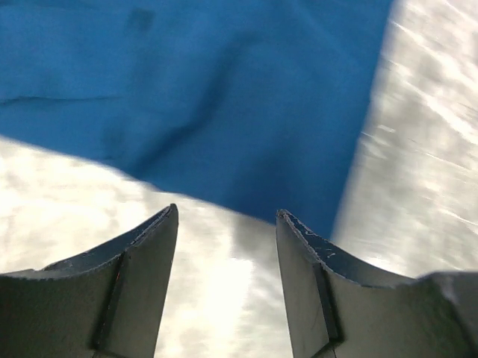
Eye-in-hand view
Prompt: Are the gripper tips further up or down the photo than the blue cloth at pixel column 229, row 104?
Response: Down.

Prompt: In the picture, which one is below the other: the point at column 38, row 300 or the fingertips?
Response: The point at column 38, row 300.

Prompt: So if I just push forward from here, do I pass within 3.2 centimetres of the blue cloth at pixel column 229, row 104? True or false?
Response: True.

